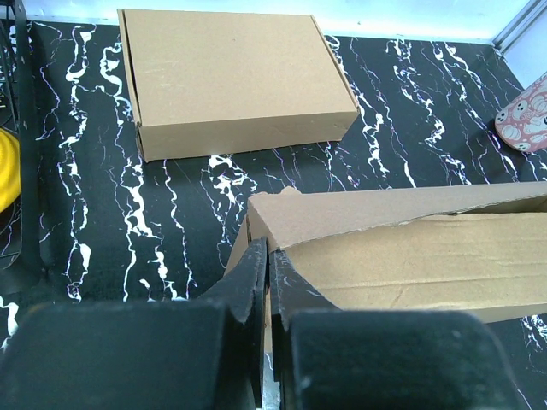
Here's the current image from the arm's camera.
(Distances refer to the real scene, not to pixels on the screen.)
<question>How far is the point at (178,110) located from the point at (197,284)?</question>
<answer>7.1 inches</answer>
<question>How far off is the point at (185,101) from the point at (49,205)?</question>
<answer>6.9 inches</answer>
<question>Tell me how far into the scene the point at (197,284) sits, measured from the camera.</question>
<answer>13.1 inches</answer>
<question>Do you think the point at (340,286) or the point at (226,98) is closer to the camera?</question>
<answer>the point at (340,286)</answer>
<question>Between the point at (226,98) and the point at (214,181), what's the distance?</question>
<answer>3.7 inches</answer>
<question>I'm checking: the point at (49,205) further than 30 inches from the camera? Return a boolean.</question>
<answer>false</answer>
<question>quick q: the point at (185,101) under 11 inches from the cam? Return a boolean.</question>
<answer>false</answer>
